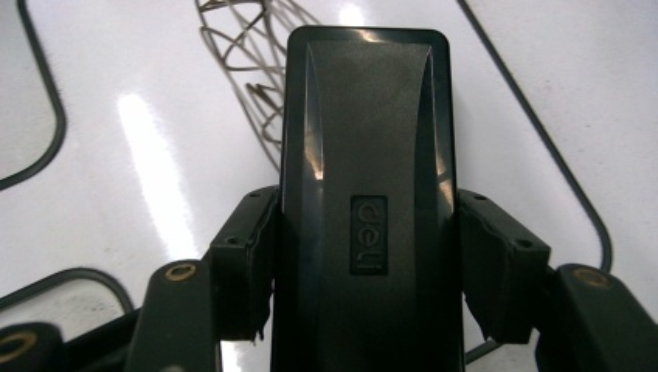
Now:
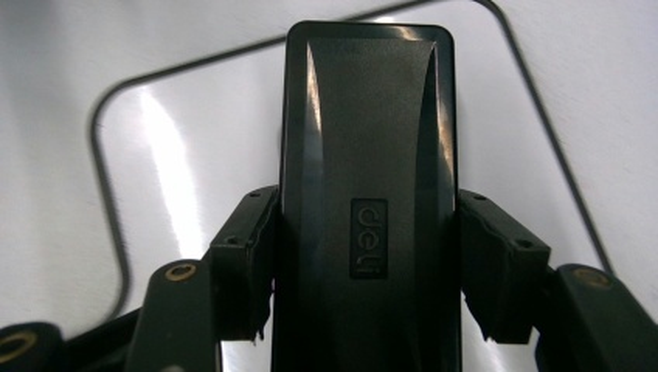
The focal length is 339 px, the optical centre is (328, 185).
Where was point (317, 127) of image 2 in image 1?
moved
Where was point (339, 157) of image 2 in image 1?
moved
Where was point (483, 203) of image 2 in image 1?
on the gripper
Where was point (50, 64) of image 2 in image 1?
out of view
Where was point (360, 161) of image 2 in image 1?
moved
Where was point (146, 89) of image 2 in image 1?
out of view
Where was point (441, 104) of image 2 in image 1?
moved
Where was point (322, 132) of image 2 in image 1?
moved
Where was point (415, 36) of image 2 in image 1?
moved
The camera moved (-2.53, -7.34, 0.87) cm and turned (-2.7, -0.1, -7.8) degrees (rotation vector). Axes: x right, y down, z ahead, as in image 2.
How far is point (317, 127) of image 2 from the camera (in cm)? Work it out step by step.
In image 1: it moved, so can't triangulate
Depth ≈ 8.3 cm
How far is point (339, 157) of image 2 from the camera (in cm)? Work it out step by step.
In image 1: it moved, so can't triangulate
Depth ≈ 8.2 cm
